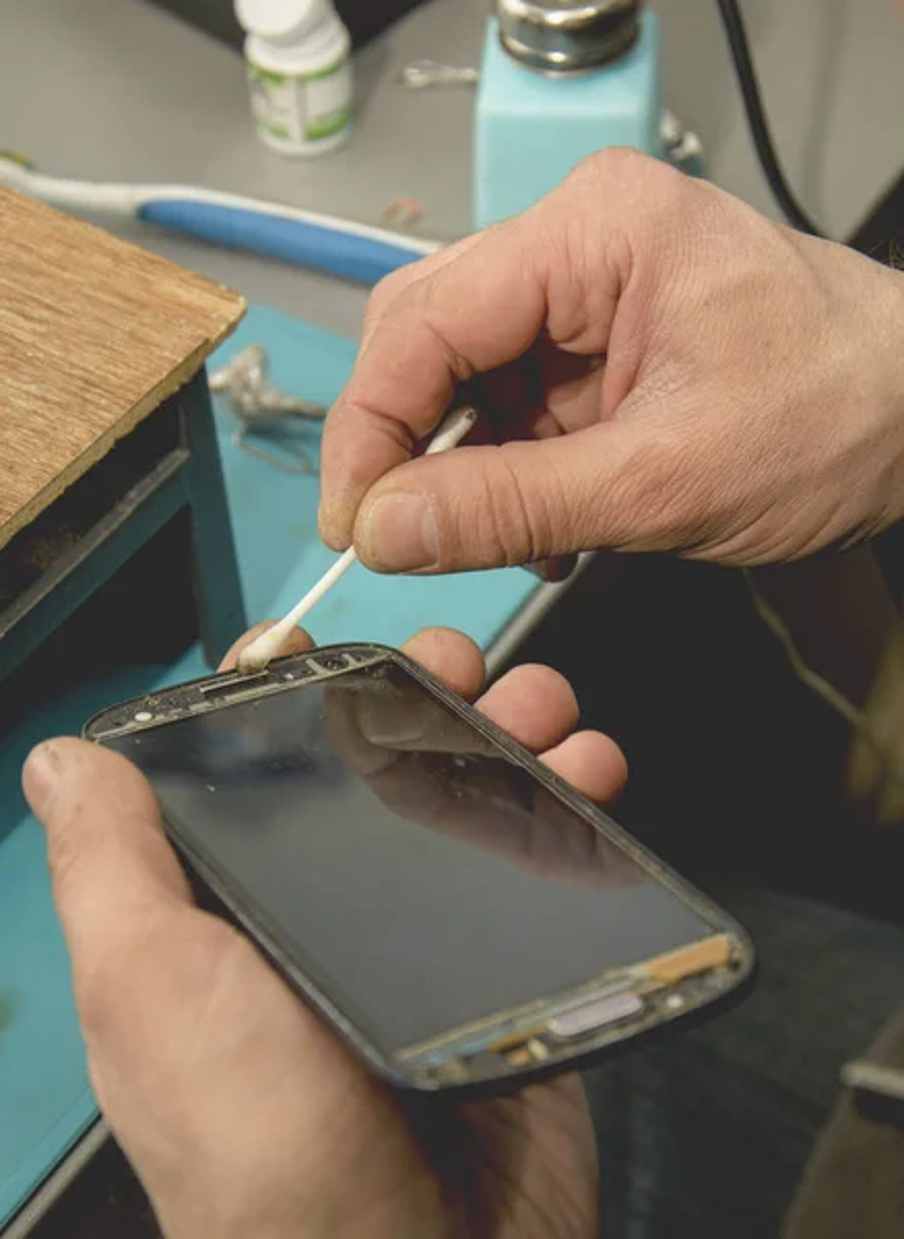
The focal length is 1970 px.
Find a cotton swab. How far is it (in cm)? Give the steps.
Position in the image: (347, 560)
Edge pixels: (246, 674), (473, 407)
Apparent size = √((473 − 246)² + (674 − 407)²) = 350 px
Real size ≈ 7.0 cm
Depth = focal length × real size / apparent size = 1970 × 7.0 / 350 = 39.4 cm
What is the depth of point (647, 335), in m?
0.42
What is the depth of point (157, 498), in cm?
40.5
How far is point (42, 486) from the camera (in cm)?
36.4
